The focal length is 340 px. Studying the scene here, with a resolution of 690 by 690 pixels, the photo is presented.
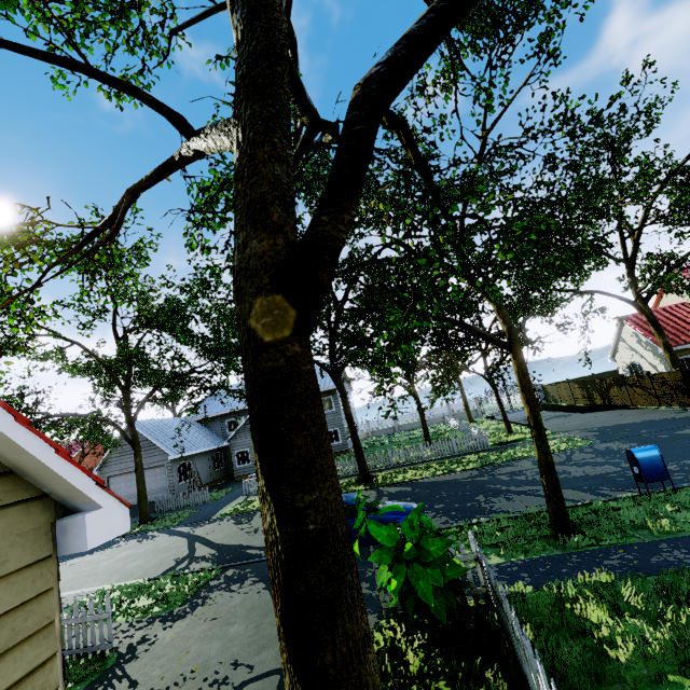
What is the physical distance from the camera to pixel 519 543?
328 inches

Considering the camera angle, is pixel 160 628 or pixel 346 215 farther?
pixel 160 628

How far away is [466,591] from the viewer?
6352mm

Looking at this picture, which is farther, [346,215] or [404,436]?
[404,436]

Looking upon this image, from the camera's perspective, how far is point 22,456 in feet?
9.00

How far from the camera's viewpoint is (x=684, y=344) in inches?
998

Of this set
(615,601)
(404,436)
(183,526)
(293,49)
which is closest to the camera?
(615,601)

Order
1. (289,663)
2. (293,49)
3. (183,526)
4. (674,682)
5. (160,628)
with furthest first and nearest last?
(183,526)
(160,628)
(293,49)
(674,682)
(289,663)

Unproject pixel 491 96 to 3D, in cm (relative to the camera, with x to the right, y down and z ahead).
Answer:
(340, -579, 804)

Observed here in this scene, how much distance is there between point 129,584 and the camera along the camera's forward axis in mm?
11180

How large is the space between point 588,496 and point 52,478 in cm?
1290

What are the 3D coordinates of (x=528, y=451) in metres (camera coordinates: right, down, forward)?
(9.52, 5.50, 17.88)

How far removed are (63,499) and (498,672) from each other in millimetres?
5713

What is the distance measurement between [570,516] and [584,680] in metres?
5.93

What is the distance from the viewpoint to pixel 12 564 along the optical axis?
266 cm

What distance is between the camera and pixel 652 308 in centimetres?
2908

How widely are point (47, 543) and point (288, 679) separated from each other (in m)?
2.64

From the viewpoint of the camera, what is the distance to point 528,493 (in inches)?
468

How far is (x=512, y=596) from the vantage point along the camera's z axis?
20.5 ft

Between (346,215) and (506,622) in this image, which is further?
(506,622)

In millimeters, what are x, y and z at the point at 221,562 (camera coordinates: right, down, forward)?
(-4224, 7433, 11805)

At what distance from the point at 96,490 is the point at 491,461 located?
58.6 feet

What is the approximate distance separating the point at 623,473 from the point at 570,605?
826 centimetres
